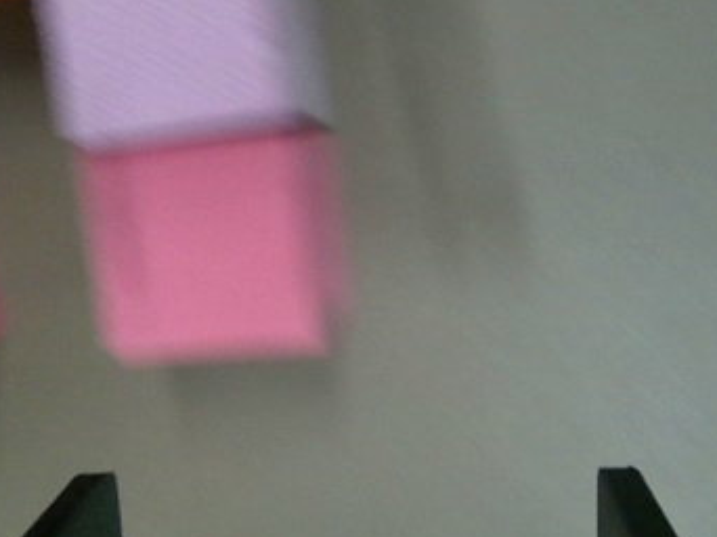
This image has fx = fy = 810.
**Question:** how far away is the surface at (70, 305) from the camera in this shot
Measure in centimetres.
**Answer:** 30 centimetres

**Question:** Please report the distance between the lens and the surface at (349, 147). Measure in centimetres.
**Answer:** 27 centimetres

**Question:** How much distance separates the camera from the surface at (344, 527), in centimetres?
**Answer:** 30 centimetres

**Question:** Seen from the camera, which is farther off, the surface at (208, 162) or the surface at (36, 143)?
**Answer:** The surface at (36, 143)

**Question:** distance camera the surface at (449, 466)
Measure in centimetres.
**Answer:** 29 centimetres

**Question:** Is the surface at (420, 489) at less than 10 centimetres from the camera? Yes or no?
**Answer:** No

